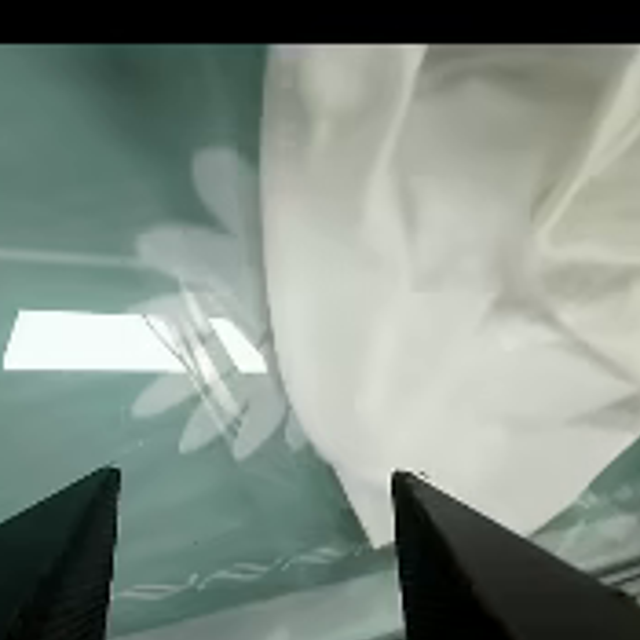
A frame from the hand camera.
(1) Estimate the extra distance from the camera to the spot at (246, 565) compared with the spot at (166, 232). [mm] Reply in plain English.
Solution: Seen from the camera, the spot at (246, 565) lies further off than the spot at (166, 232) by about 88 millimetres.
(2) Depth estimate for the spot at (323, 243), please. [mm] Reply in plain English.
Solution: Along the camera's viewing axis, the spot at (323, 243) is 218 millimetres out.
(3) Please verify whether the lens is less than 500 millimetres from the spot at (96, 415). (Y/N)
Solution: Y
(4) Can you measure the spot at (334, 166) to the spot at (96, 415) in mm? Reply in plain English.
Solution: The distance separating the spot at (334, 166) and the spot at (96, 415) is roughly 81 millimetres.
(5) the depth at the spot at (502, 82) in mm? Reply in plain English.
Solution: Relative to the camera, the spot at (502, 82) sits at a depth of 228 millimetres.
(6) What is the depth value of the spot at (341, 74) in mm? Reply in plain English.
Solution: The camera's distance to the spot at (341, 74) comes out to 197 millimetres.
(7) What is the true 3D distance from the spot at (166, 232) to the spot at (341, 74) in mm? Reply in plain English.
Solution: Going straight from the spot at (166, 232) to the spot at (341, 74) covers 52 millimetres.
